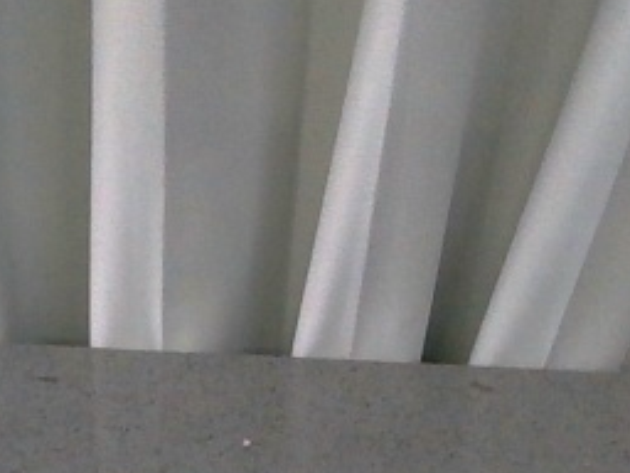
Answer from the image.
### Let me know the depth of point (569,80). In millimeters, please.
601

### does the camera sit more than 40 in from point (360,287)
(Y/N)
N

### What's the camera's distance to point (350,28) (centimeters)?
57.7

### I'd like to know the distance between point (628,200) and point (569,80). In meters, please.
0.082

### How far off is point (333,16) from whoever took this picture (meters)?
0.583

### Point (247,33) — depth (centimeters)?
56.9

